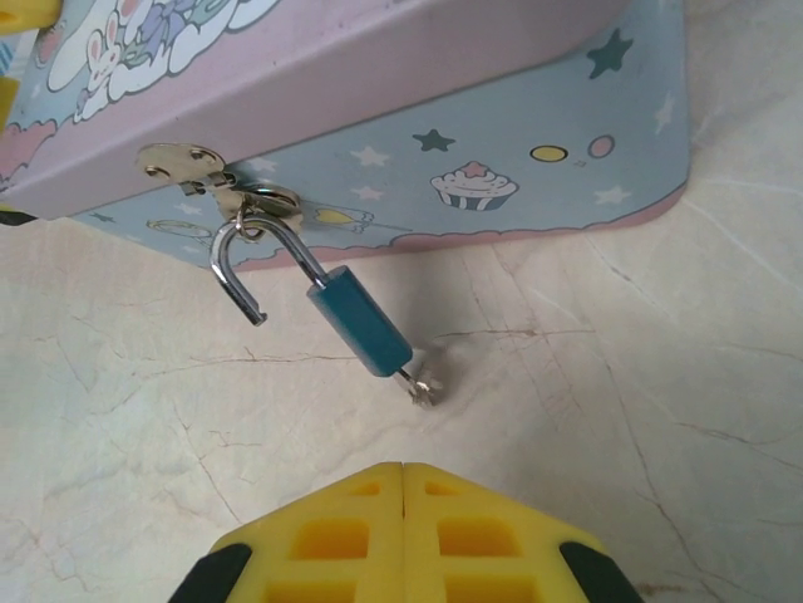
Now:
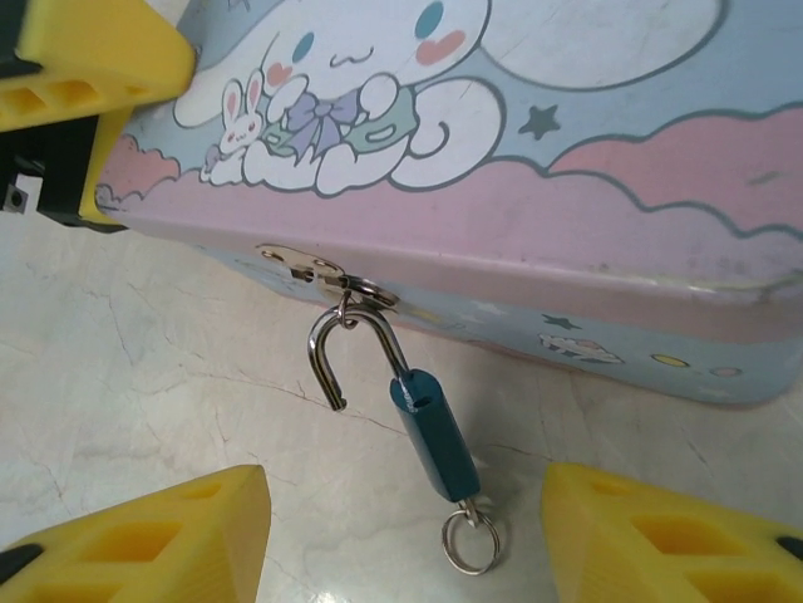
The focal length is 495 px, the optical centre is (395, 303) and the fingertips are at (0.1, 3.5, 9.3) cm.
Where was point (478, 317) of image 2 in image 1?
[372, 184]
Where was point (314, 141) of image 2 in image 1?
[164, 37]
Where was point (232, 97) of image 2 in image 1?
[94, 44]
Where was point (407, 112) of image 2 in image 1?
out of view
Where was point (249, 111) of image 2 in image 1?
[109, 46]
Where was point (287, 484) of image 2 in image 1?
[253, 446]
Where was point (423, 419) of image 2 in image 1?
[333, 297]
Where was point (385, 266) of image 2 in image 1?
[247, 119]
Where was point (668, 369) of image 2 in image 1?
[556, 174]
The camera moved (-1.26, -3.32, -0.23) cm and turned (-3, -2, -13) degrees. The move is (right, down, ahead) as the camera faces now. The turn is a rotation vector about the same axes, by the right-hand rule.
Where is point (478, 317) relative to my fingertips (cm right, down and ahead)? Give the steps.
Match in image 1: (372, 184)
Lens distortion: small
Without the rotation = (372, 184) rotated by (3, 2, 13) degrees = (420, 156)
Parallax in y = 156 - 317 = -161 px
Pixels from centre = 156 - 303 = -147 px
Depth = (focal length * move down - pixels from centre * move ahead) / parallax = (495 * (-3.32) - (-147) * (-0.23)) / (-161) = (-1643.4 - 33.81) / (-161) = -1677.21 / (-161) = 10.4 cm
Right of the camera = (x - centre x) * depth / focal length = (478 - 395) * 10.4 / 495 = 1.7 cm
Down from the camera = (y - centre y) * depth / focal length = (317 - 303) * 10.4 / 495 = 0.3 cm
From the fingertips = (right, down, depth) - fingertips = (1.7, 0.3, 10.4) - (0.1, 3.5, 9.3) = (1.6, -3.2, 1.1) cm
Between the fingers? no
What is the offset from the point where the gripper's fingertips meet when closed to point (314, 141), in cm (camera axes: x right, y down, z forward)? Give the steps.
Match in image 1: (164, 37)
Lens distortion: small
Without the rotation = (164, 37) rotated by (3, 2, 13) degrees = (247, -38)
Parallax in y = -38 - 141 = -179 px
Pixels from centre = -38 - 303 = -341 px
Depth = (focal length * move down - pixels from centre * move ahead) / parallax = (495 * (-3.32) - (-341) * (-0.23)) / (-179) = (-1643.4 - 78.43) / (-179) = -1721.83 / (-179) = 9.6 cm
Right of the camera = (x - centre x) * depth / focal length = (314 - 395) * 9.6 / 495 = -1.6 cm
Down from the camera = (y - centre y) * depth / focal length = (141 - 303) * 9.6 / 495 = -3.1 cm
From the fingertips = (right, down, depth) - fingertips = (-1.6, -3.1, 9.6) - (0.1, 3.5, 9.3) = (-1.7, -6.6, 0.3) cm
Between the fingers? no
